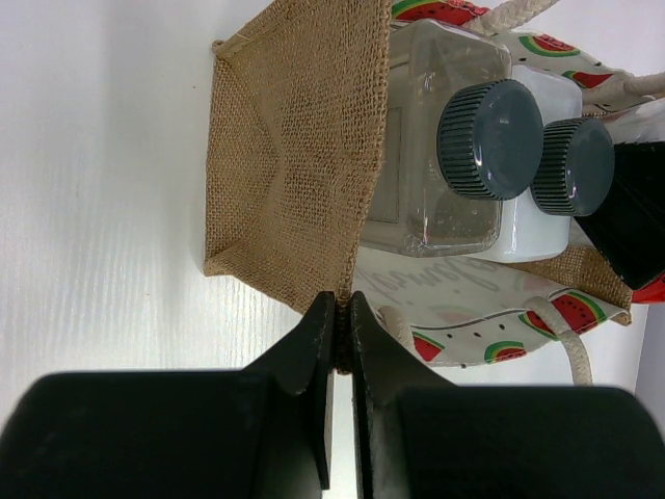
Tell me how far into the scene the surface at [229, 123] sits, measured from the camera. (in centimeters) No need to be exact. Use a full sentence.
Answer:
In this image, the depth of the surface at [229, 123] is roughly 23 centimeters.
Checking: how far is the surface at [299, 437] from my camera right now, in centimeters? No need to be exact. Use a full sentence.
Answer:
The surface at [299, 437] has a depth from the camera of 6 centimeters.
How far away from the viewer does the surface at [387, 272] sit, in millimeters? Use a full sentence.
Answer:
The camera sees the surface at [387, 272] at a depth of 246 millimeters.
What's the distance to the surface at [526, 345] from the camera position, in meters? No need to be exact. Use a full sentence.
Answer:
In camera coordinates, the surface at [526, 345] has a depth of 0.21 meters.
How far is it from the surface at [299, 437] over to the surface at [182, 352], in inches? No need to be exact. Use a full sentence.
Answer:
The segment joining the surface at [299, 437] and the surface at [182, 352] has a length of 8 inches.
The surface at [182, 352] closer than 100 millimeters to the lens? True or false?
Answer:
False
